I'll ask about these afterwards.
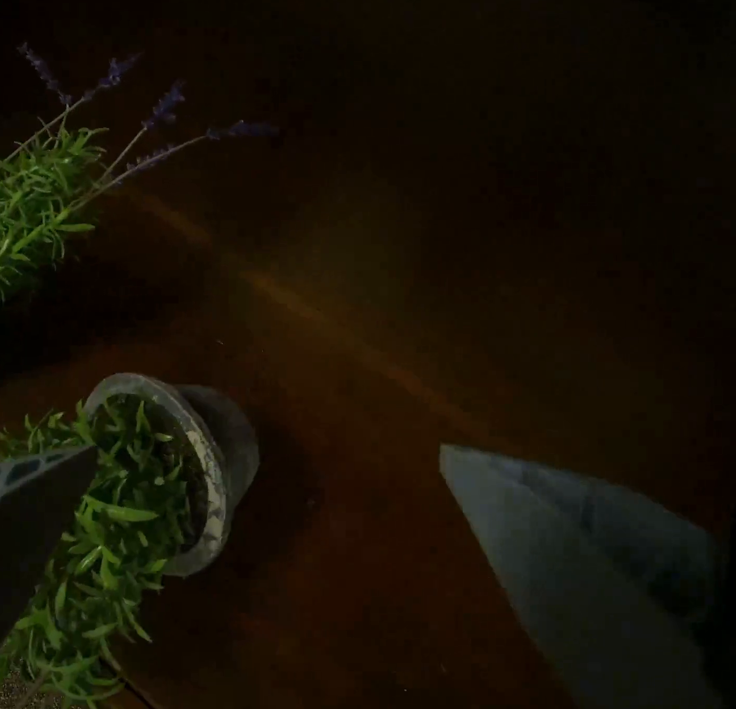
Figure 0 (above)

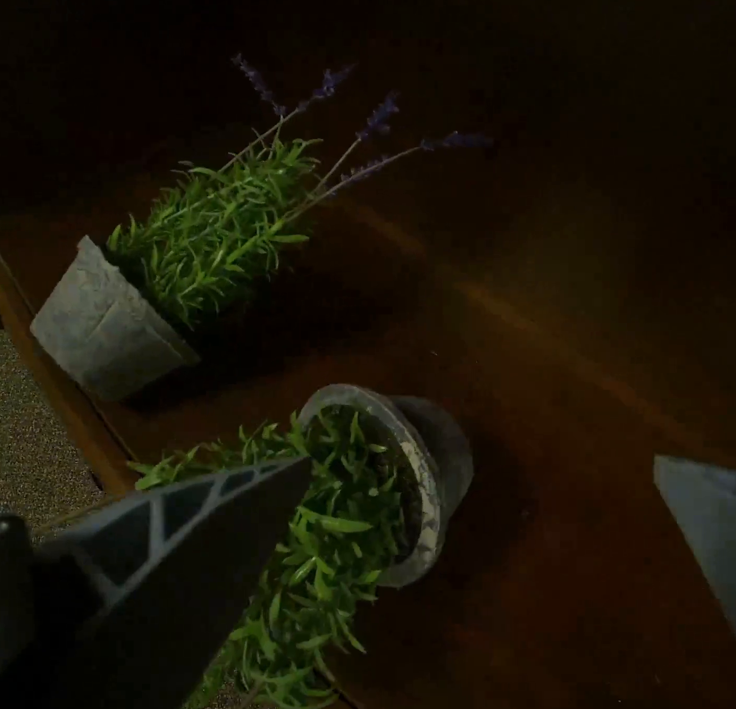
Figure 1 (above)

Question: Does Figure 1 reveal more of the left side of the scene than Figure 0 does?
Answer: Yes.

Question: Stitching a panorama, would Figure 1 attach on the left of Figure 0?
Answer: Yes.

